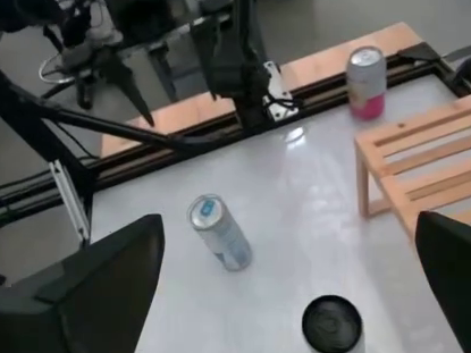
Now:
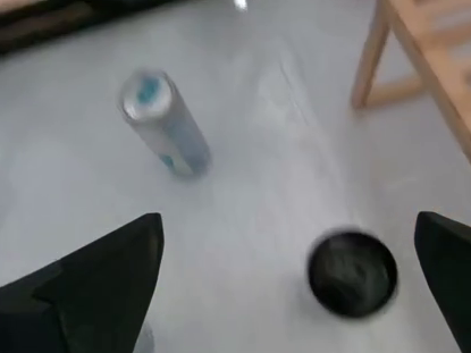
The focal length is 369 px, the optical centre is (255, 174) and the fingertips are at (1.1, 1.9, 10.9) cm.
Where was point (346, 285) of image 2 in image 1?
[326, 331]
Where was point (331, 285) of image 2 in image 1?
[315, 331]
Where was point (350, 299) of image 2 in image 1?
[329, 340]
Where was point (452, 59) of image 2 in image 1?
[398, 183]
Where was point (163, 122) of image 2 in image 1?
[217, 228]
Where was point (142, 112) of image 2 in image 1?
[203, 222]
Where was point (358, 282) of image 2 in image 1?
[335, 330]
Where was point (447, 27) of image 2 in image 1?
[395, 162]
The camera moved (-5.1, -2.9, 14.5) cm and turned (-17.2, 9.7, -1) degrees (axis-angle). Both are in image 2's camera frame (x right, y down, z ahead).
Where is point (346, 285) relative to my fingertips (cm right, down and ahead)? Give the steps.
In image 1: (326, 331)
Lens distortion: small
With the camera's turn undone = (326, 331) rotated by (17.2, -9.7, 1) degrees = (258, 211)
Shift in x = 258 - 346 = -88 px
Pixels from centre = 258 - 255 = 3 px
Depth = (focal length * move right - pixels from centre * move ahead) / shift = (369 * (-5.1) - 3 * 14.5) / (-88) = (-1881.9 - 43.5) / (-88) = -1925.4 / (-88) = 21.9 cm
Right of the camera = (x - centre x) * depth / focal length = (346 - 255) * 21.9 / 369 = 5.4 cm
Down from the camera = (y - centre y) * depth / focal length = (285 - 174) * 21.9 / 369 = 6.6 cm
From the fingertips = (right, down, depth) - fingertips = (5.4, 6.6, 21.9) - (1.1, 1.9, 10.9) = (4.3, 4.7, 11.0) cm
If I closed now, would that point be between the fingertips? no
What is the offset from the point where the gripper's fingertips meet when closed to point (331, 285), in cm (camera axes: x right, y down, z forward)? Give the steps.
In image 1: (315, 331)
Lens distortion: small
With the camera's turn undone = (315, 331) rotated by (17.2, -9.7, 1) degrees = (248, 211)
Shift in x = 248 - 331 = -83 px
Pixels from centre = 248 - 255 = -7 px
Depth = (focal length * move right - pixels from centre * move ahead) / shift = (369 * (-5.1) - (-7) * 14.5) / (-83) = (-1881.9 - (-101.5)) / (-83) = -1780.4 / (-83) = 21.5 cm
Right of the camera = (x - centre x) * depth / focal length = (331 - 255) * 21.5 / 369 = 4.4 cm
Down from the camera = (y - centre y) * depth / focal length = (285 - 174) * 21.5 / 369 = 6.5 cm
From the fingertips = (right, down, depth) - fingertips = (4.4, 6.5, 21.5) - (1.1, 1.9, 10.9) = (3.3, 4.6, 10.6) cm
If I closed now, would that point be between the fingertips? no
